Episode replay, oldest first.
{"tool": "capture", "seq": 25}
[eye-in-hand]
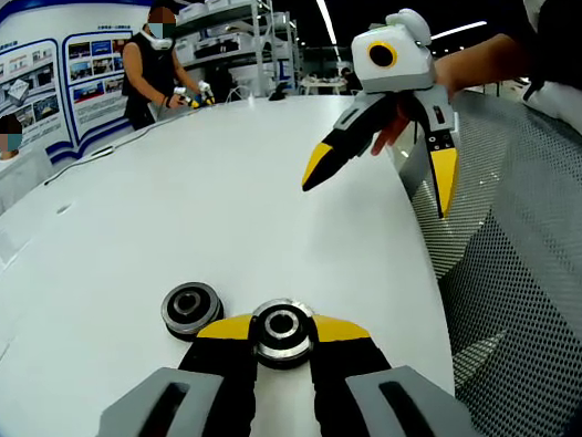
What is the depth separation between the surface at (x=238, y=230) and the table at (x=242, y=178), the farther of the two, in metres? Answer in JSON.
{"answer_m": 0.106}
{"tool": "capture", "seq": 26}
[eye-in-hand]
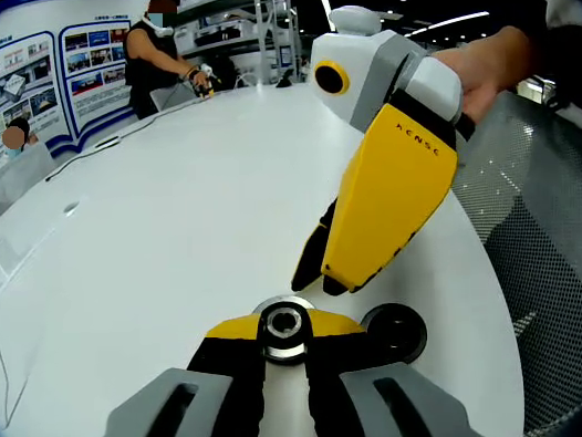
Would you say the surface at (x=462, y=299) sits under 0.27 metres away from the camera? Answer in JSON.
{"answer": true}
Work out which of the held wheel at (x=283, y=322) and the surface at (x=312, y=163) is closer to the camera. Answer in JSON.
{"answer": "held wheel at (x=283, y=322)"}
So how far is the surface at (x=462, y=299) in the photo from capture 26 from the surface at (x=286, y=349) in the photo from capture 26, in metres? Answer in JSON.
{"answer_m": 0.134}
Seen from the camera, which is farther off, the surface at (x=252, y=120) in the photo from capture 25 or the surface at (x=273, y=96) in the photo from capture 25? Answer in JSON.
{"answer": "surface at (x=273, y=96) in the photo from capture 25"}
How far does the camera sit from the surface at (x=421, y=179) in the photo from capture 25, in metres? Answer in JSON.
{"answer_m": 0.302}
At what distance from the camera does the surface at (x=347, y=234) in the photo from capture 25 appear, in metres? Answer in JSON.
{"answer_m": 0.220}
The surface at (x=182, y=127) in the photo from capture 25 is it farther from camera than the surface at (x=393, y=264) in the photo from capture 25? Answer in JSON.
{"answer": true}
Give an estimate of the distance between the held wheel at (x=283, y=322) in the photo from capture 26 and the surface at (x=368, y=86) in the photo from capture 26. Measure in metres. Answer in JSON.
{"answer_m": 0.156}
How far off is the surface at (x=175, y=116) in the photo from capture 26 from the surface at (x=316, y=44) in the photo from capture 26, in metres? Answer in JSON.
{"answer_m": 0.891}
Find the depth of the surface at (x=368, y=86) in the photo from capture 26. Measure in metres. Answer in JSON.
{"answer_m": 0.128}
